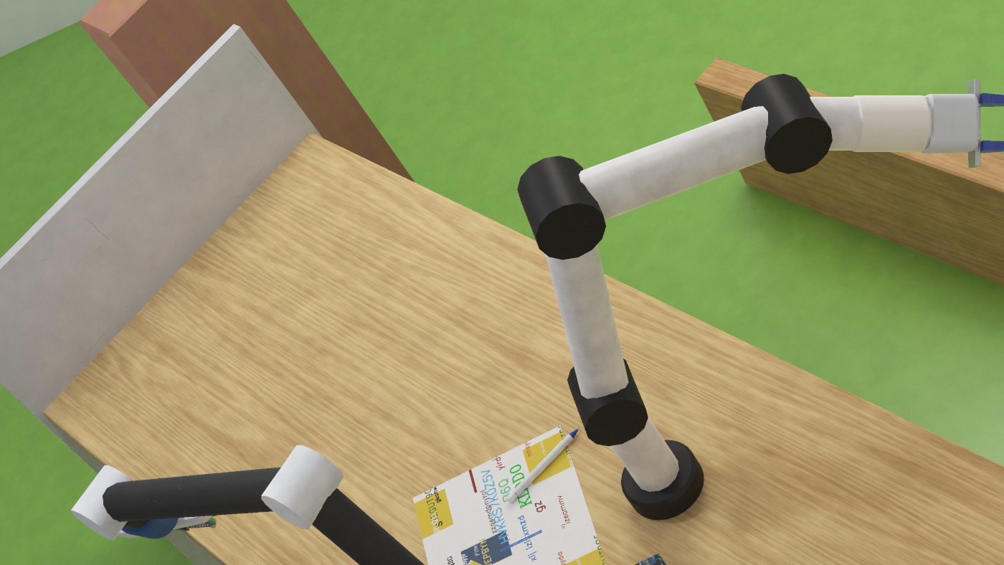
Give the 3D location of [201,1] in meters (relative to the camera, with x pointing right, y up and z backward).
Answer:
(-0.497, 0.465, -2.959)

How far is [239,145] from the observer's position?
280.4cm

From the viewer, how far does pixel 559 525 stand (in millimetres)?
2161

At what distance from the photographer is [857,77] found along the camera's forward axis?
3.80 meters

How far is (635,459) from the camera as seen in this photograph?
204.1cm

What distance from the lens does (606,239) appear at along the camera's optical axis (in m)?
3.83

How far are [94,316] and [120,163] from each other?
0.24 metres

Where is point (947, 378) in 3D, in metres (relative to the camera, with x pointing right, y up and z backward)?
(0.803, -0.174, -3.221)

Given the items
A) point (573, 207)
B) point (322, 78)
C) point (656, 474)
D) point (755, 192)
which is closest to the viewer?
point (573, 207)

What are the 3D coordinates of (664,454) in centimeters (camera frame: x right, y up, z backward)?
(18.7, -19.8, -206.1)

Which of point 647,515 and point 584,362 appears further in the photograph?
point 647,515

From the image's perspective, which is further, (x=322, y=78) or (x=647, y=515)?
(x=322, y=78)

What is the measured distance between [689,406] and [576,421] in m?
0.15

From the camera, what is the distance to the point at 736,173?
3.78 meters

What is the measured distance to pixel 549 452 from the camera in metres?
2.24

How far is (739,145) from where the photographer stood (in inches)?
71.53

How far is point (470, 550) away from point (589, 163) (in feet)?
6.28

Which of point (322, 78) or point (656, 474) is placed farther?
point (322, 78)

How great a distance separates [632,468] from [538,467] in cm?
19.6

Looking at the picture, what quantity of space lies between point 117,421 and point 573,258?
3.526 feet

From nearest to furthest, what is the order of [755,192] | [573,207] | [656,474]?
[573,207]
[656,474]
[755,192]

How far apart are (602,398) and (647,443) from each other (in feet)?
0.36

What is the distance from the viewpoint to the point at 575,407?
2269 mm
